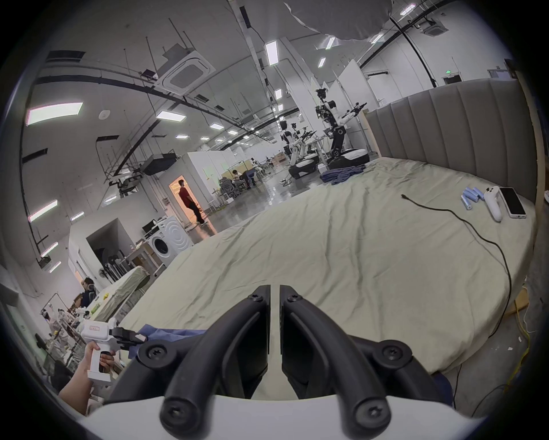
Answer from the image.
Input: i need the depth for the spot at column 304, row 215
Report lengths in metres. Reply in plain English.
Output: The camera depth at the spot at column 304, row 215 is 0.788 m.
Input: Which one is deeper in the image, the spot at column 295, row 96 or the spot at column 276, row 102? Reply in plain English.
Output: Of the spot at column 276, row 102 and the spot at column 295, row 96, the one with the larger depth is the spot at column 276, row 102.
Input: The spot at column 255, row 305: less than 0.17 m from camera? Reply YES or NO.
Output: YES
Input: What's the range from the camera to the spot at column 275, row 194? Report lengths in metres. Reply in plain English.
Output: As far as I can tell, the spot at column 275, row 194 is 4.041 m from the camera.
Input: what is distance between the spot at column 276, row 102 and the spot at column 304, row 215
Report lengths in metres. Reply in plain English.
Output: The Euclidean distance from the spot at column 276, row 102 to the spot at column 304, row 215 measures 7.965 m.
